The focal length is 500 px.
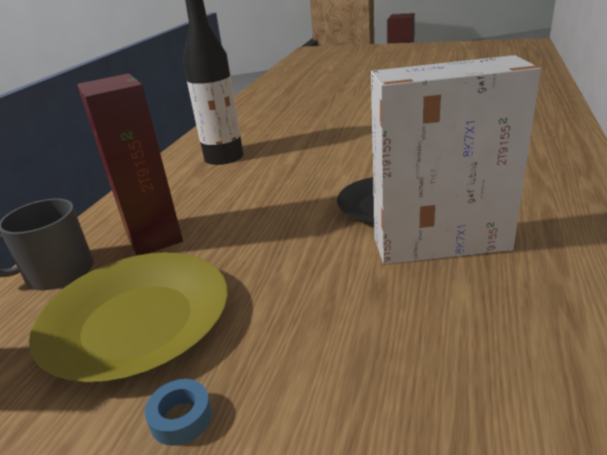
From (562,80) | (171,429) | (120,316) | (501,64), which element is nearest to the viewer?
(171,429)

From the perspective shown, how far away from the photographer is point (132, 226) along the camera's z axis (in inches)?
25.45

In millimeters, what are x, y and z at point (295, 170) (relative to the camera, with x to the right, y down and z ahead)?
(-13, -100, 864)

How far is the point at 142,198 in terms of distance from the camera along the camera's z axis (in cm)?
63.7

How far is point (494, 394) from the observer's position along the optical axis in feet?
1.404

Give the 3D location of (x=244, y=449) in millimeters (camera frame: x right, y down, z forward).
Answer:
(-48, 182, 405)

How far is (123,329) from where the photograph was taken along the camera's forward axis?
1.768 feet

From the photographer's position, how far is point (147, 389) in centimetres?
46.9

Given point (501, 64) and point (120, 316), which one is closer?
point (501, 64)

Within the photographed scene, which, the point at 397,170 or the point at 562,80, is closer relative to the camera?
the point at 397,170

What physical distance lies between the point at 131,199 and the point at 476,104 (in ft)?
1.391

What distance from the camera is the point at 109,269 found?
614 mm

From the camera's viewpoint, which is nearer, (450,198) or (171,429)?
(171,429)

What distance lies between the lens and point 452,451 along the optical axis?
386mm

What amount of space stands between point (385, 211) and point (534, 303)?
18.4 cm

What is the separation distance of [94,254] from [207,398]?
34.8cm

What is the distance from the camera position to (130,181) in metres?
0.620

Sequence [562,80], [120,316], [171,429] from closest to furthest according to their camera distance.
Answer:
[171,429] < [120,316] < [562,80]

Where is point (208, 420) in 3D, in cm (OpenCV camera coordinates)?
(-8.2, 16.6, 42.8)

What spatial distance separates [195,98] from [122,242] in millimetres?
298

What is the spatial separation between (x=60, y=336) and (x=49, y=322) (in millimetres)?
25

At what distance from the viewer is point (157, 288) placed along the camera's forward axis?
0.597 metres

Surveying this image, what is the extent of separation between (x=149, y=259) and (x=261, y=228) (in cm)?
16.1
